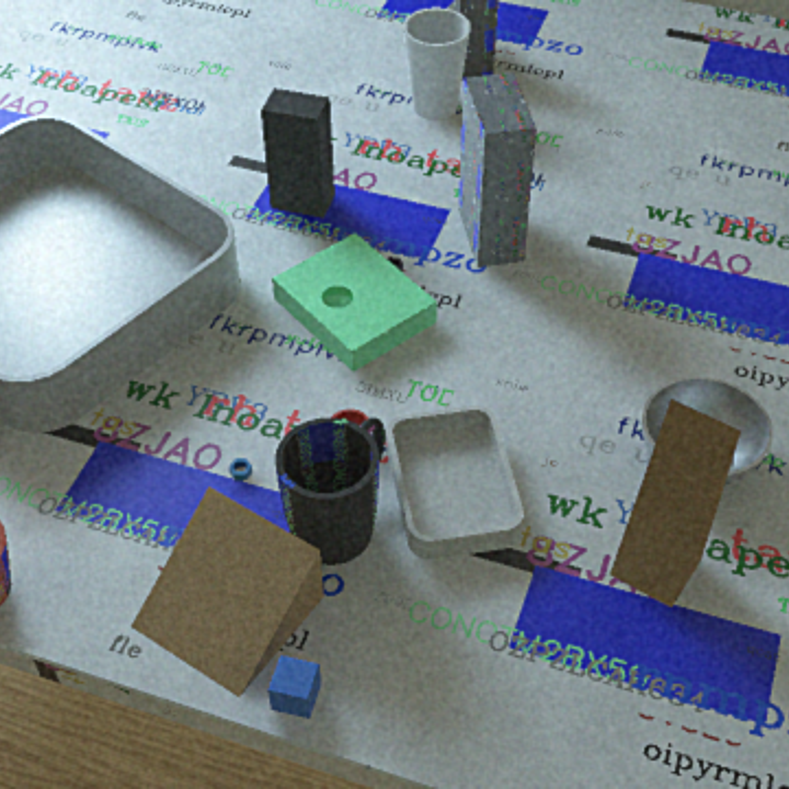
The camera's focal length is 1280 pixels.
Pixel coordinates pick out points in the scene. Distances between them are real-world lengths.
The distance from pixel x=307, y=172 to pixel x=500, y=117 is 201 mm.
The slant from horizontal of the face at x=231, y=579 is 31°.
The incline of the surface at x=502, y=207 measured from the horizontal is 90°.
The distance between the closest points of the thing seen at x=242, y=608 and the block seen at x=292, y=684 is 15 mm.
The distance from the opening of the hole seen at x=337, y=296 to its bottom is 10 mm.
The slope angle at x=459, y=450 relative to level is 0°.
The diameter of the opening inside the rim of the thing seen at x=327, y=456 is 64 mm.
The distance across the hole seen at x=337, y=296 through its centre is 28 mm.
